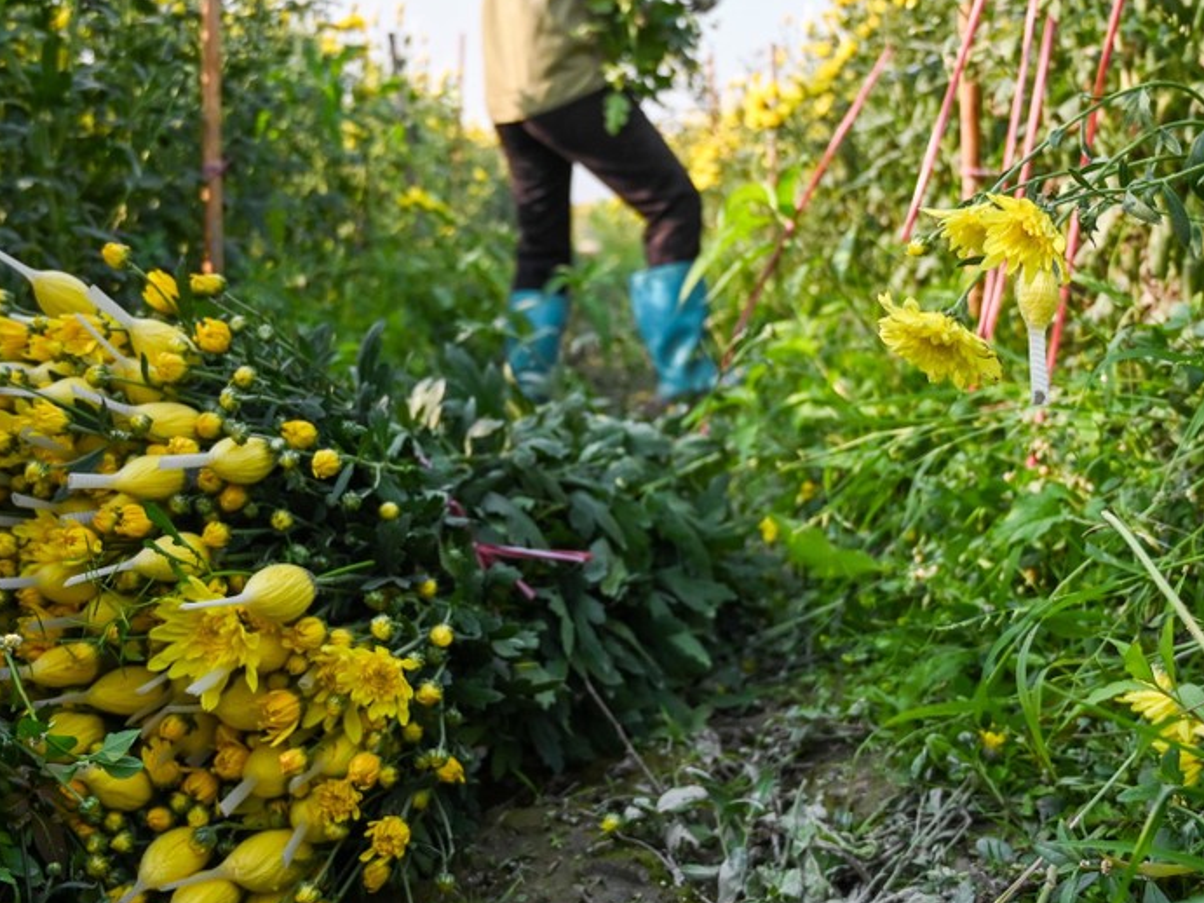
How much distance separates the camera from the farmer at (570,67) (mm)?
4124 millimeters
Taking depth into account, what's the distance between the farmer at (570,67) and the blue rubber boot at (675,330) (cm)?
68.4 centimeters
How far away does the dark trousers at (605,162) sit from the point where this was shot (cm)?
417.1 centimeters
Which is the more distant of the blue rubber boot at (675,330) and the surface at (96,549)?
the blue rubber boot at (675,330)
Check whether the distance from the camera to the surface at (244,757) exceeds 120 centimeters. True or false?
true
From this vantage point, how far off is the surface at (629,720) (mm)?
2724 millimeters
